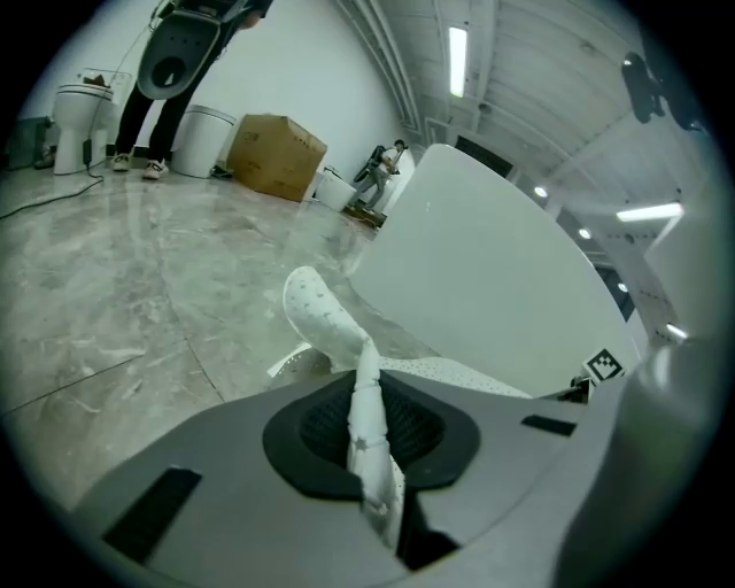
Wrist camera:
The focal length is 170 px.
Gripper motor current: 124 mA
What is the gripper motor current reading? 124 mA
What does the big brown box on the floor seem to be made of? It seems to be made of cardboard.
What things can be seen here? Gripper, white speckled item, white panel, cardboard box, people, ceiling lights
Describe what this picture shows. A wide, rounded view from a gripper holding something white and speckled near a large white panel, with people, white toilet-like fixtures and a brown box across a shiny floor.
The cardboard box at (277, 155) to the surface at (470, 206), how far? Tell me briefly. 1424 mm or so.
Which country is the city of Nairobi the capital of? Nairobi is the capital of Kenya.
depth check: the surface at (462, 188) vs the cardboard box at (277, 155), which is farther
Tell me briefly. The cardboard box at (277, 155) is more distant.
